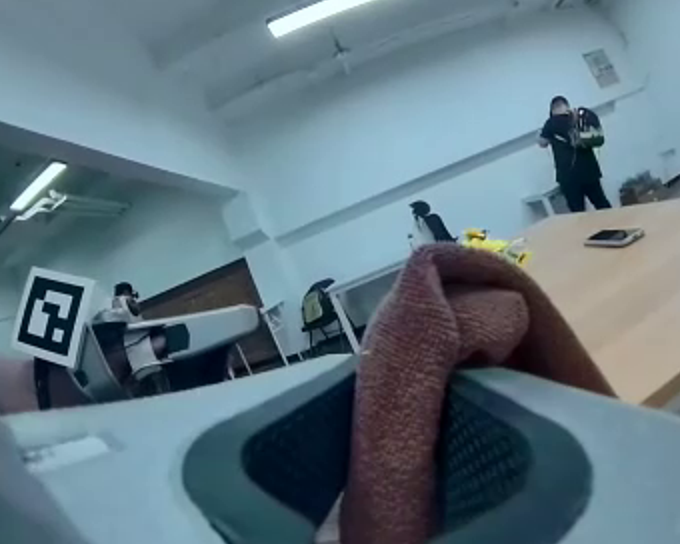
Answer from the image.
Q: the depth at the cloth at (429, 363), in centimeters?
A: about 8.3 centimeters
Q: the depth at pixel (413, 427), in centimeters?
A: about 8.6 centimeters
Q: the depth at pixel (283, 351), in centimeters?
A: about 369.5 centimeters
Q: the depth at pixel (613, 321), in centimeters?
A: about 30.1 centimeters
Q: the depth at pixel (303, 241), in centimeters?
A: about 353.0 centimeters
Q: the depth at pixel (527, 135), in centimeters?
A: about 279.9 centimeters
